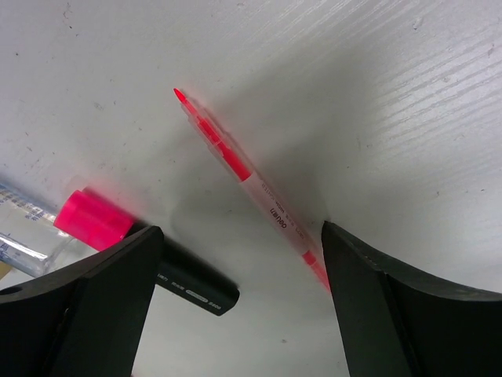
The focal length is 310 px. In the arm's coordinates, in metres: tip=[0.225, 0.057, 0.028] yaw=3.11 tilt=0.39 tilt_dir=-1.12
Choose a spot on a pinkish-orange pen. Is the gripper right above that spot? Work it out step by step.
Pinkish-orange pen: pixel (272, 207)
Going straight down, the gripper lands at: (244, 221)
Offset right in the image ≈ 0.015 m
Offset up in the image ≈ 0.011 m
Image right, in the arm's axes = (cos(yaw), sin(yaw)) = (cos(3.11), sin(3.11)) = (-1.000, 0.032)
Image up, in the arm's axes = (-sin(yaw), cos(yaw)) = (-0.032, -1.000)
Move = offset right · image right + offset up · image up = 0.015 · (-1.000, 0.032) + 0.011 · (-0.032, -1.000) = (-0.015, -0.011) m
New position = tip + move = (0.225, 0.057) + (-0.015, -0.011) = (0.210, 0.046) m
Distance to move = √((-0.015)² + (-0.011)²) = 0.019 m
Lined up (within 0.02 m)? 0.019 < 0.02, so yes
